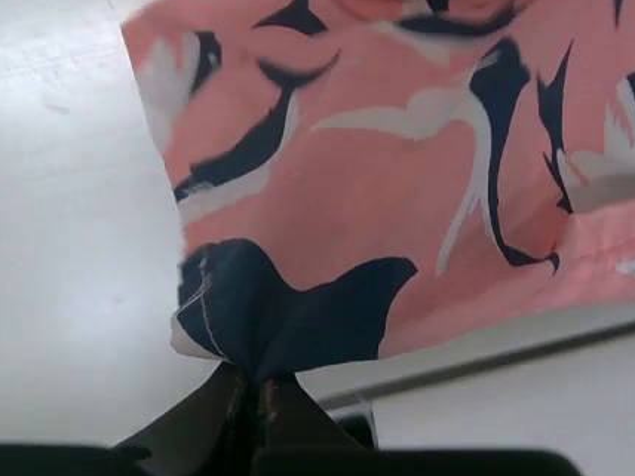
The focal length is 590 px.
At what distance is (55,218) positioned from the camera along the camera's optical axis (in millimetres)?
361

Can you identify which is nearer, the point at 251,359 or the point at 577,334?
the point at 251,359

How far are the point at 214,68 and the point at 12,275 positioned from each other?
0.186m

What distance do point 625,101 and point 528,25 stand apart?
7.6 centimetres

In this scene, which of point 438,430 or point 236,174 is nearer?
point 236,174

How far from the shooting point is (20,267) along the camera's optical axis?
0.367 meters

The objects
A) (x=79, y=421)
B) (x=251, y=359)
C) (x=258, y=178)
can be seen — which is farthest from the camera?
(x=79, y=421)

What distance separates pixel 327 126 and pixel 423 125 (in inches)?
2.24

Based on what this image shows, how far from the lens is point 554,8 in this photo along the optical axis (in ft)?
1.181

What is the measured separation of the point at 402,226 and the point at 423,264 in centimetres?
2.6

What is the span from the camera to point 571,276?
35.8cm

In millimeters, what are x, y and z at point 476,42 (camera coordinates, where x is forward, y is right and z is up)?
(357, 94, 115)

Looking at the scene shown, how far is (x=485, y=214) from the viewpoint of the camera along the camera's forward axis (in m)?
0.354

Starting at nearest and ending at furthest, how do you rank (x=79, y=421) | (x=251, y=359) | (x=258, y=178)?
1. (x=251, y=359)
2. (x=258, y=178)
3. (x=79, y=421)

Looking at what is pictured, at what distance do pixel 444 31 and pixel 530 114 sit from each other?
0.235 feet

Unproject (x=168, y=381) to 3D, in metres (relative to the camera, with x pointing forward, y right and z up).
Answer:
(0.411, -0.108, -0.104)

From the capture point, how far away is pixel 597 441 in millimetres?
474

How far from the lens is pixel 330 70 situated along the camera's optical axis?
0.341 metres

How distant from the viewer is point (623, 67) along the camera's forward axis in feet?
1.206

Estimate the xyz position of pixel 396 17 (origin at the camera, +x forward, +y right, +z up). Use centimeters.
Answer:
(35.2, 4.6, 12.9)

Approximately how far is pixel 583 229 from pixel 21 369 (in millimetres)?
377

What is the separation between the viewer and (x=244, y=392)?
101 millimetres

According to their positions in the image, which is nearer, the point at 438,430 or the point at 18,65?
the point at 18,65
